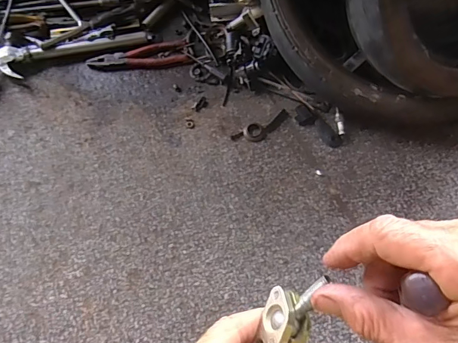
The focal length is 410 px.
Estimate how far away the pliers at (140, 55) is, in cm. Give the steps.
Opposite edges: (87, 67), (187, 50)
Actual size across the line of sight ≈ 20.1 cm
Size in the image = √((187 - 87)² + (67 - 50)²) = 101 px
Distance from the camera = focal length · actual size / size in the image = 410 · 20.1 / 101 = 81.6 cm
